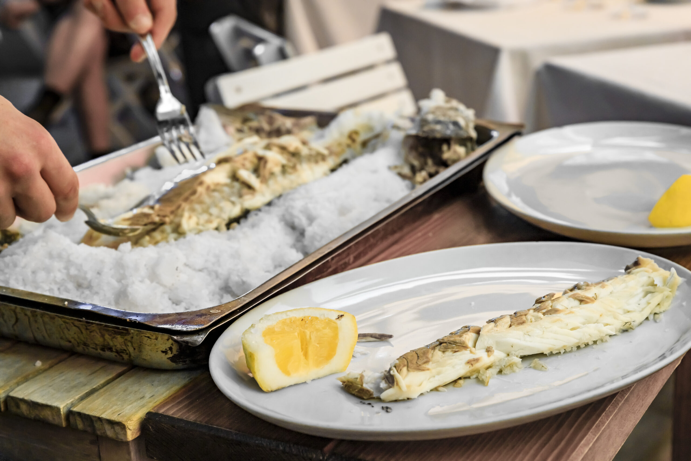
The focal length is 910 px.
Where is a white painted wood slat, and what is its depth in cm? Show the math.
Location: (303, 70)
Edge pixels: (220, 93), (392, 45)
Span in the image = sqrt((392 - 220)**2 + (93 - 45)**2) = 179 px
Real span ~ 25.4 cm
Depth = focal length * real span / span in the image = 910 * 25.4 / 179 = 129.1 cm
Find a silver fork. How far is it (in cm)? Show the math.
Location: (172, 113)
Edge pixels: (144, 36), (189, 161)
Span in the image = sqrt((189 - 144)**2 + (161 - 36)**2) = 133 px
Real span ~ 11.6 cm
Depth = focal length * real span / span in the image = 910 * 11.6 / 133 = 79.4 cm
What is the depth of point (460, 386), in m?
0.504
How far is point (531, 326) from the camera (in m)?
0.527
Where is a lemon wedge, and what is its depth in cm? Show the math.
Location: (299, 346)
Edge pixels: (245, 360), (356, 331)
Span in the image = sqrt((356 - 245)**2 + (360 - 331)**2) = 115 px
Real span ~ 6.5 cm
Depth = focal length * real span / span in the image = 910 * 6.5 / 115 = 51.4 cm
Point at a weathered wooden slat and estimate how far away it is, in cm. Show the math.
Location: (127, 402)
Edge pixels: (73, 427), (199, 370)
Span in the image = sqrt((199 - 73)**2 + (427 - 370)**2) = 138 px
Real span ~ 8.0 cm
Depth = focal length * real span / span in the image = 910 * 8.0 / 138 = 52.8 cm
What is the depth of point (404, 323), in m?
0.566
